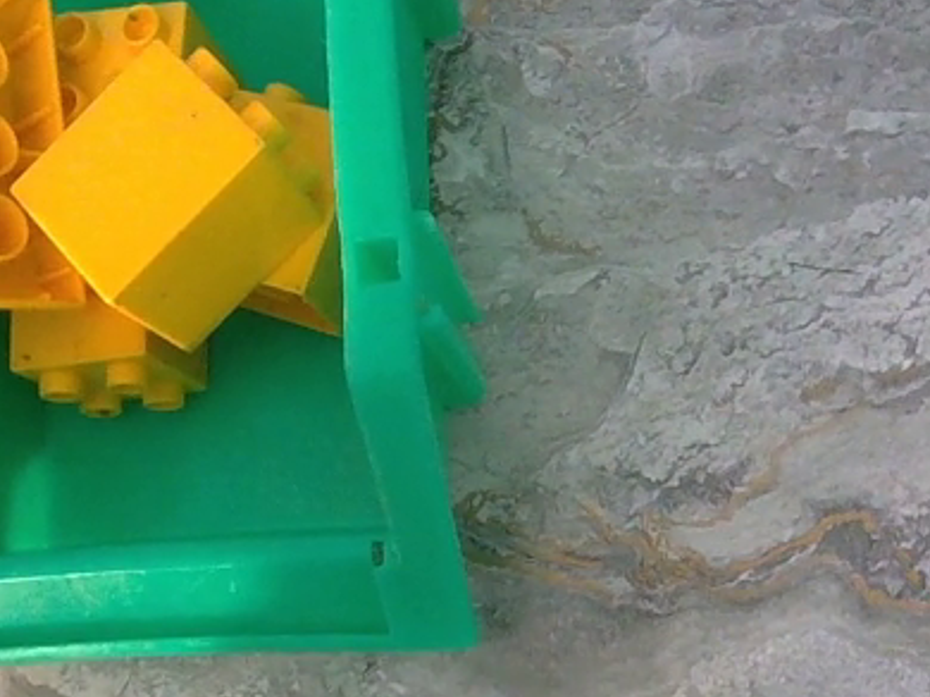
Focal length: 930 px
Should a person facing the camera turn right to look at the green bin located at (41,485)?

yes

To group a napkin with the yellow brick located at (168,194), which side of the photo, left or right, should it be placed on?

left

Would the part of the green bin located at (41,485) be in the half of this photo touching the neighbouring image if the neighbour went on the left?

yes

